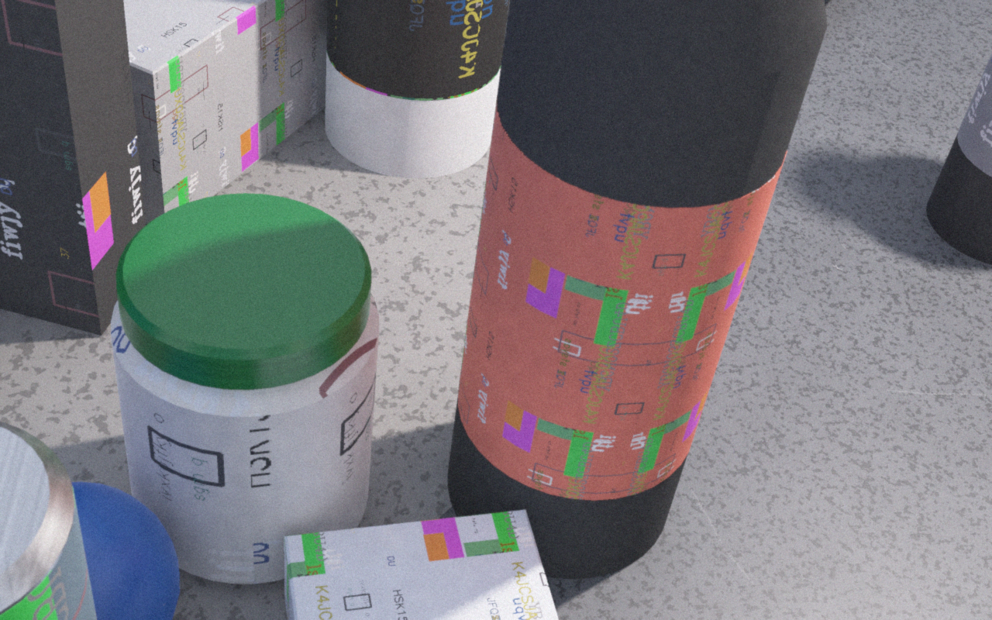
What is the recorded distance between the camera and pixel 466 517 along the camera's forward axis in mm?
373

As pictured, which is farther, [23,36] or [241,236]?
[23,36]

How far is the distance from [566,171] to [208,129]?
23.9 centimetres

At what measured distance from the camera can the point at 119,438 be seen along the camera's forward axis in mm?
421

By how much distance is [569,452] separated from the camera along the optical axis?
35.9 centimetres

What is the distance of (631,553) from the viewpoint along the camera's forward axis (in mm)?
400

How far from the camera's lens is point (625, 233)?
0.304 metres

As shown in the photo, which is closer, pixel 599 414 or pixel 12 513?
pixel 12 513

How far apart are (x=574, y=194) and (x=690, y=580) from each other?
160 mm

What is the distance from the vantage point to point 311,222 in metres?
0.357

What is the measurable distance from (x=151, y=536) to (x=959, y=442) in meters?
0.293

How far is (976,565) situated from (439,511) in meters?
0.181

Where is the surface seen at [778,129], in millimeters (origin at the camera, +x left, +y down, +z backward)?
(-67, -43, -297)

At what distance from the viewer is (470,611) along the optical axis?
0.349m

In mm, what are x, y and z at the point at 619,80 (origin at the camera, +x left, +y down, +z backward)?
(-27, -51, -277)

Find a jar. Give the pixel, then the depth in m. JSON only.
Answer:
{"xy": [246, 378], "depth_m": 0.322}

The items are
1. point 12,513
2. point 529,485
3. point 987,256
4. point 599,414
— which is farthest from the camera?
point 987,256

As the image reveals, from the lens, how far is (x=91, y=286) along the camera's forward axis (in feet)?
1.436
